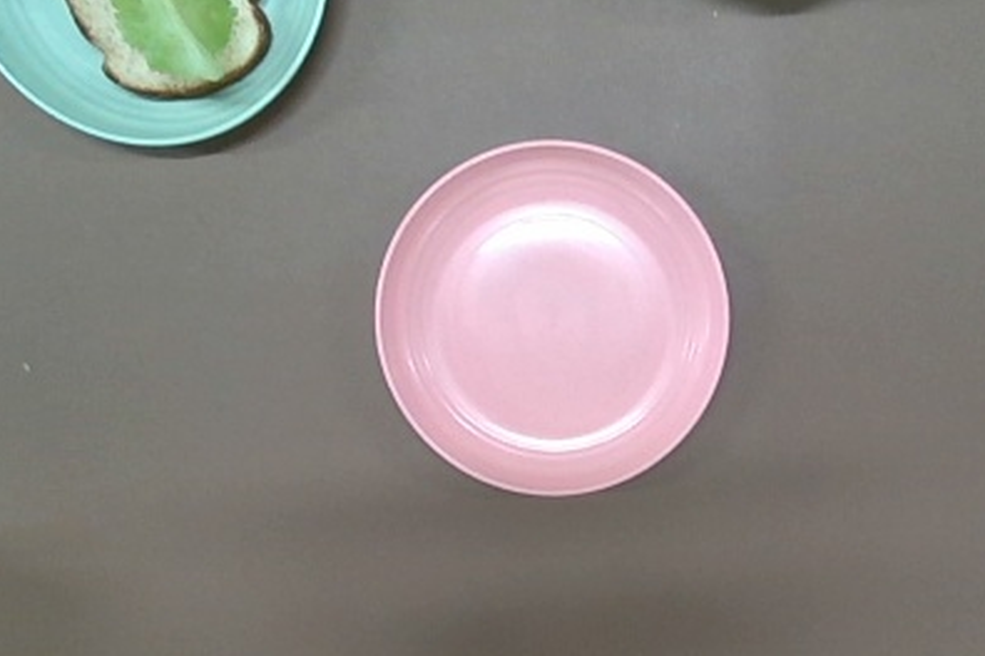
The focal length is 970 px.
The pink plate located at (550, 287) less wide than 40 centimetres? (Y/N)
Y
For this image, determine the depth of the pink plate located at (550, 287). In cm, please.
roughly 55.4 centimetres
